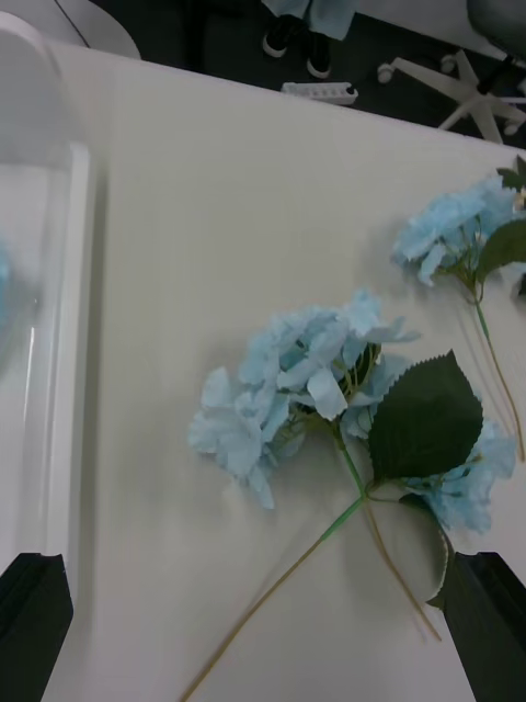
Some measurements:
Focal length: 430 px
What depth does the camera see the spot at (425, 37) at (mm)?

approx. 1954 mm

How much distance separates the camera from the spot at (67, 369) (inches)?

approx. 11.1 in

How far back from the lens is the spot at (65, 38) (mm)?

approx. 1293 mm

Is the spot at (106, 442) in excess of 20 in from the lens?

no

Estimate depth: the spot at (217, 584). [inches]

approx. 12.1 in

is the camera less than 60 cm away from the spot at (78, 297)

yes

